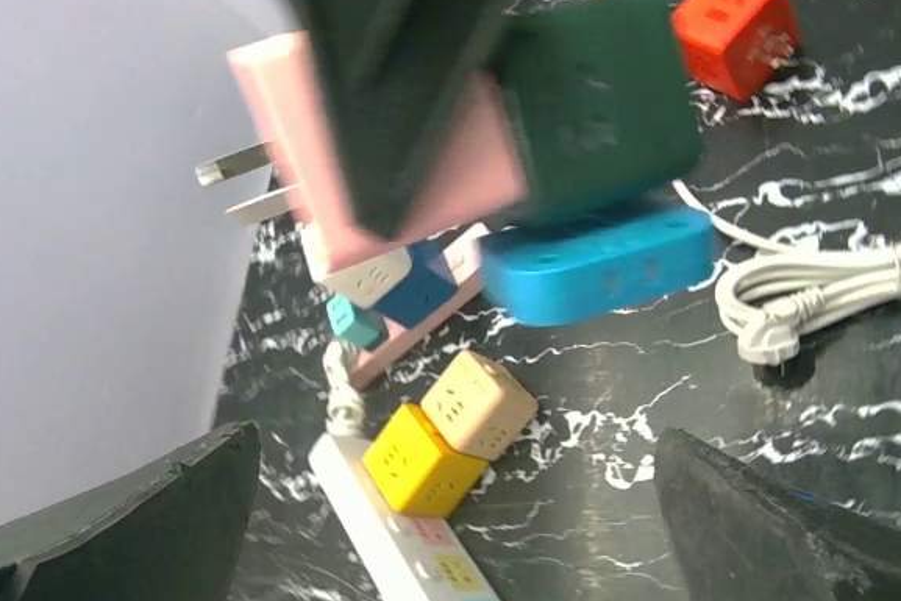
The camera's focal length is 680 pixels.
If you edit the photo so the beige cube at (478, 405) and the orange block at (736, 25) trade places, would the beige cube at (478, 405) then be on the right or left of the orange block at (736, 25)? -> right
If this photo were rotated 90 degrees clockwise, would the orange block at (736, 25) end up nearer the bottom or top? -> bottom
